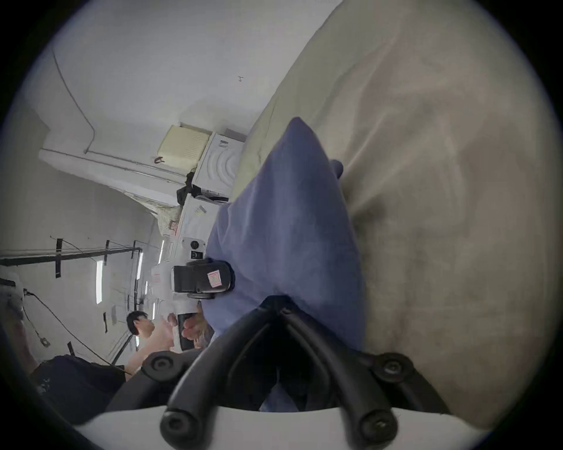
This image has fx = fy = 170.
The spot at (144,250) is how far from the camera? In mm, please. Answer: about 4683 mm
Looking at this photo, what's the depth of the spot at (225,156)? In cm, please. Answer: about 133.0 cm
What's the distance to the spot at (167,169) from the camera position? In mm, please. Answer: about 1830 mm
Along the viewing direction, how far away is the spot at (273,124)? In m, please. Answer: about 0.368 m
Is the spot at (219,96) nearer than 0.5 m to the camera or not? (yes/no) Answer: no
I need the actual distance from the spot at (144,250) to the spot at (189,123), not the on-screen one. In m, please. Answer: about 5.626 m
